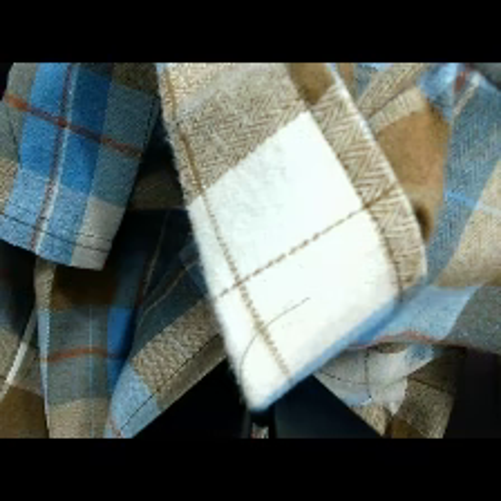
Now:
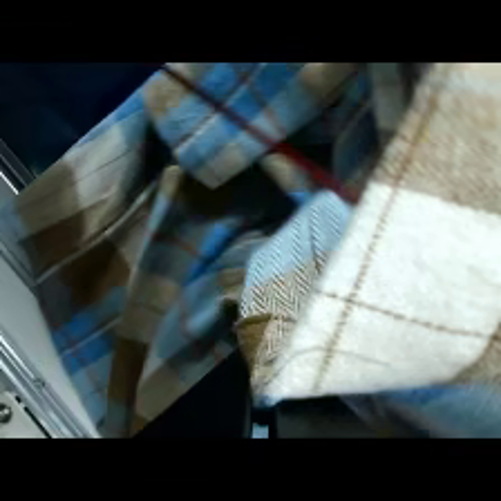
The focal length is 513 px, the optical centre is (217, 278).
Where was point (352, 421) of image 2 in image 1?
on the gripper
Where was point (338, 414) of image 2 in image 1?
on the gripper
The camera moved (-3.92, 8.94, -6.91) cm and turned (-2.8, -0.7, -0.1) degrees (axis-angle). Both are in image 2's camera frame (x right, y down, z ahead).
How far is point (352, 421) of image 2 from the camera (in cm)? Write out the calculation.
Match in image 1: it moves with the camera, so can't triangulate
Estimated depth: about 11.0 cm
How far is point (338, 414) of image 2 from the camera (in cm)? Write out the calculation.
Match in image 1: it moves with the camera, so can't triangulate
Estimated depth: about 11.3 cm
